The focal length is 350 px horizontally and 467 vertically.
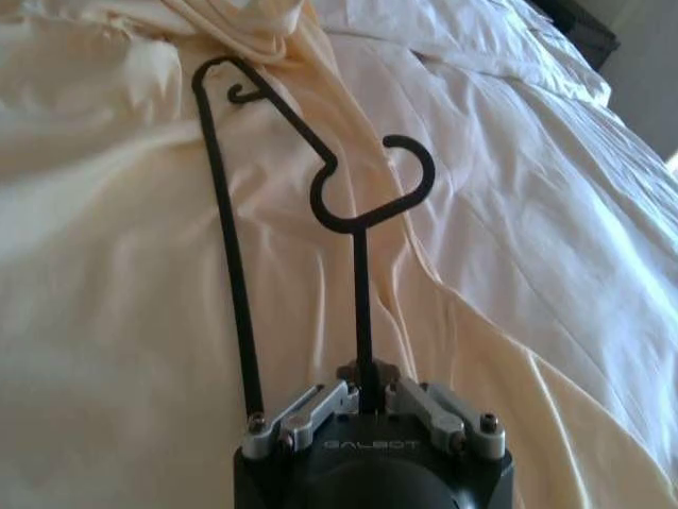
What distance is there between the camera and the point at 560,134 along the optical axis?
709 mm

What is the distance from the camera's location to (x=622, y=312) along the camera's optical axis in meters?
0.406

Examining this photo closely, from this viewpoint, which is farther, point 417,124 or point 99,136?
point 417,124

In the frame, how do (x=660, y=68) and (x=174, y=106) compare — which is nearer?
(x=174, y=106)

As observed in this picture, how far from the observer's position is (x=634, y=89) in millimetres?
2363

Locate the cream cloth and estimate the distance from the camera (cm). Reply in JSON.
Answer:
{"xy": [116, 267], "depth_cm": 21.9}

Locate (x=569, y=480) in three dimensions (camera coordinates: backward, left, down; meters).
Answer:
(-0.236, -0.161, 0.119)

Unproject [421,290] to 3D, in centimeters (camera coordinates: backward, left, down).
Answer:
(-29.8, -7.1, 2.4)

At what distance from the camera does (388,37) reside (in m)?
0.573

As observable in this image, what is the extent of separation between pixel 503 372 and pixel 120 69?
1.187 ft

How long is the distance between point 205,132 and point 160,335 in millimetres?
150

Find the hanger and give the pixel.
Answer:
[317,191]

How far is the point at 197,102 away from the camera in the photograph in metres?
0.316

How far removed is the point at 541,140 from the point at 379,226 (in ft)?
1.588

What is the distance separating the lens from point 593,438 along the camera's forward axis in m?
0.270

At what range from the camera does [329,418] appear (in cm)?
15.2

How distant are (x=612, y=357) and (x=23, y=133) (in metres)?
0.530

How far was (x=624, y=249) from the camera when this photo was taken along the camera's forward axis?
51.8 cm
